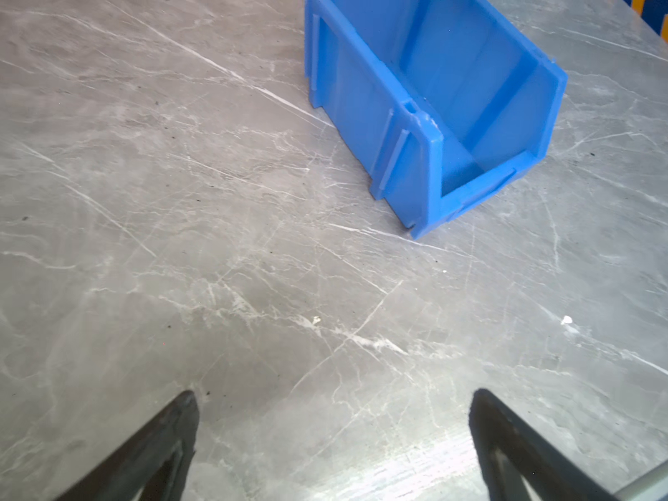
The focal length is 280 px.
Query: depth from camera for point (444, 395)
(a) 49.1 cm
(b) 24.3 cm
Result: (b) 24.3 cm
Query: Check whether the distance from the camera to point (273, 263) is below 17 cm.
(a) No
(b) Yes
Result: (a) No
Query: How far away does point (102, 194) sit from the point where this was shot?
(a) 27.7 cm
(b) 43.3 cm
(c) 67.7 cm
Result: (a) 27.7 cm
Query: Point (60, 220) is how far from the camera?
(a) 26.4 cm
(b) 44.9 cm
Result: (a) 26.4 cm
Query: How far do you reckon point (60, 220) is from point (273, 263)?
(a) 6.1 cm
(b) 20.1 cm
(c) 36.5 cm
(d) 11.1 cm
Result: (b) 20.1 cm
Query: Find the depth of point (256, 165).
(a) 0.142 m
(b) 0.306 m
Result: (b) 0.306 m
